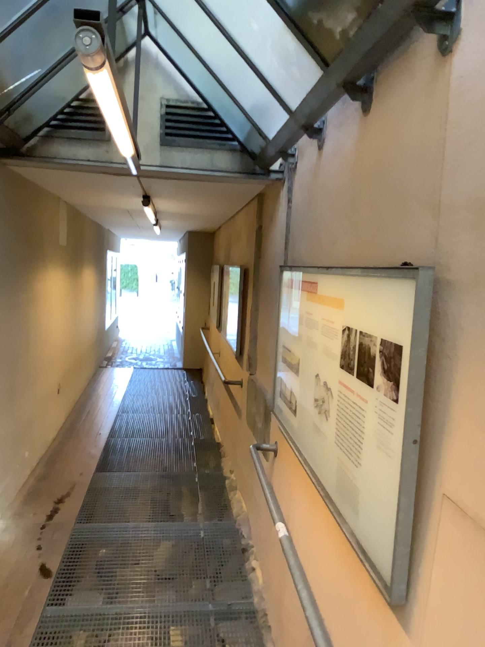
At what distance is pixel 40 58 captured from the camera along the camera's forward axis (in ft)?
8.79

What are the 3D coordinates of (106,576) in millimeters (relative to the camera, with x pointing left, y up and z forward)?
(855, -1583, 3324)

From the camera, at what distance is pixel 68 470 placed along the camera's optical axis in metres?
4.76

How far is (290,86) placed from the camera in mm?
2238

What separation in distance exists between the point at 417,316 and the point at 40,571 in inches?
119

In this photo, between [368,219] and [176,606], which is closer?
[368,219]

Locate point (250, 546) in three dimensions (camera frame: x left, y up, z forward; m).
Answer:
(-0.05, -1.61, 3.85)

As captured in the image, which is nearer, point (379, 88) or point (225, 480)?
point (379, 88)

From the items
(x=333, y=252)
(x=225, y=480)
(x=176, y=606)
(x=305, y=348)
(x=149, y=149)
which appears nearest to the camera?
(x=333, y=252)

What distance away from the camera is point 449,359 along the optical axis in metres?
1.30

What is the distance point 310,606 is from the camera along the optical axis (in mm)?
1756

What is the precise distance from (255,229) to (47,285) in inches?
76.6

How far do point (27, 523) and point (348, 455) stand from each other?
298cm

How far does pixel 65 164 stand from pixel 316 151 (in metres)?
1.97

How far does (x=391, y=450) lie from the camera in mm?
1474

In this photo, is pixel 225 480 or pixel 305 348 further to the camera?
pixel 225 480

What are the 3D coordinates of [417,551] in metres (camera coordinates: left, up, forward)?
(-0.45, -0.59, 1.38)

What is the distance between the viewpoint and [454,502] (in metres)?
1.22

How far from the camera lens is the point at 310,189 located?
2693mm

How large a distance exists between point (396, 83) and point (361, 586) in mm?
1581

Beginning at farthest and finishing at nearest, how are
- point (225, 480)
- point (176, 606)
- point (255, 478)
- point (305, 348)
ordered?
point (225, 480) > point (255, 478) > point (176, 606) > point (305, 348)

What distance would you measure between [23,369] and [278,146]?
9.04 ft

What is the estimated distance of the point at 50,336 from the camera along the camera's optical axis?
4.94 m
